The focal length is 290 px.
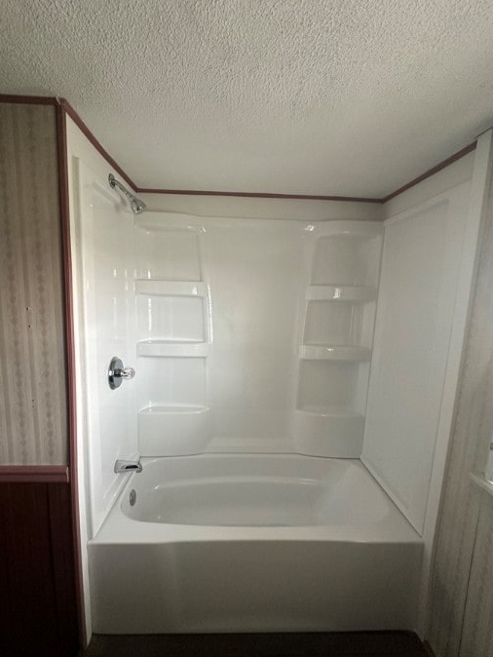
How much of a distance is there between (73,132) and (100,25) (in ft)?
1.47

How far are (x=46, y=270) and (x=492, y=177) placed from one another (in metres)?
1.57

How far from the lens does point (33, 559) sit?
1077mm

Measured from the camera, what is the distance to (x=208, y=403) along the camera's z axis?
6.52ft

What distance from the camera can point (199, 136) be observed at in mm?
1148

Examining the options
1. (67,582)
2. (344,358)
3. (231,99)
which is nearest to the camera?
(231,99)

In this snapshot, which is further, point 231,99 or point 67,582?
point 67,582

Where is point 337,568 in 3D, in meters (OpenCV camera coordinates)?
(0.39, 1.03, 1.22)

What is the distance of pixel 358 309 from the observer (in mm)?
1950

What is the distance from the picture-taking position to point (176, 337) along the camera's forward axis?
76.5 inches

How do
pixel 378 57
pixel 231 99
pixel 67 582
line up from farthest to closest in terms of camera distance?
pixel 67 582, pixel 231 99, pixel 378 57

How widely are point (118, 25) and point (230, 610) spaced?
198 cm

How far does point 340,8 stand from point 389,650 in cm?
211

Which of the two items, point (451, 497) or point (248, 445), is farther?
point (248, 445)

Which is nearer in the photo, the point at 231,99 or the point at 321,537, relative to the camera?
the point at 231,99

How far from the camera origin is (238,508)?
1.94 meters

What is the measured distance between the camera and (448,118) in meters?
1.00

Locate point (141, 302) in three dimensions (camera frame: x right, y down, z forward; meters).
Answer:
(-0.68, -0.16, 1.89)

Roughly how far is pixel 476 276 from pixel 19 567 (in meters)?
2.03

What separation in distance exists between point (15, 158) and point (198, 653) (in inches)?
77.4

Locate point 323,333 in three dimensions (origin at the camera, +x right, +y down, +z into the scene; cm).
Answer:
(52, 4, 197)

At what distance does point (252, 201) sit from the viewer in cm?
184

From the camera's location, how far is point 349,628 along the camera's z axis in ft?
4.08
